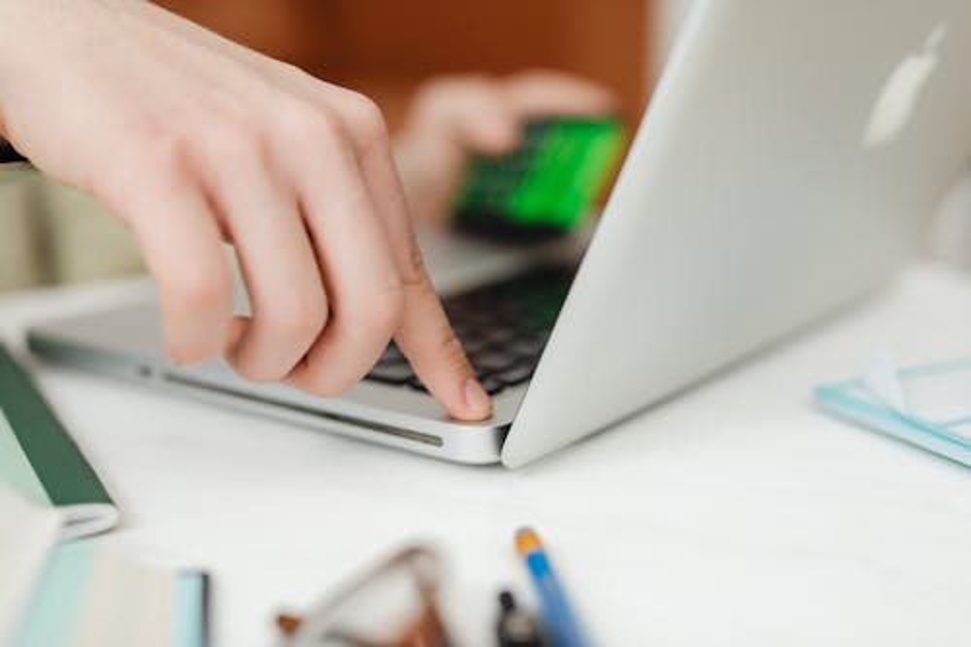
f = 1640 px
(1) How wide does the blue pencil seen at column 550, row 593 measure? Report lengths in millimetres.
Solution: 7 mm
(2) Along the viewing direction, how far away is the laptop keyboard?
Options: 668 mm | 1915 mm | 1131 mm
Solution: 668 mm
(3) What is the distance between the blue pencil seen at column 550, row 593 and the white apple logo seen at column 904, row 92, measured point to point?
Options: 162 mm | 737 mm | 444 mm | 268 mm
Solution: 268 mm
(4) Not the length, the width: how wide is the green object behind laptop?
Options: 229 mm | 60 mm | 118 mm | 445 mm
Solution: 60 mm
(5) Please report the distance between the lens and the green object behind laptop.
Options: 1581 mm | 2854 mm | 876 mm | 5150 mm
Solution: 876 mm
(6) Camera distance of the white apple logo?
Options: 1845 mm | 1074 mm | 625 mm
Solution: 625 mm
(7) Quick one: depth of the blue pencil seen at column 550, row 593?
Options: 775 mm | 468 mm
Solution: 468 mm
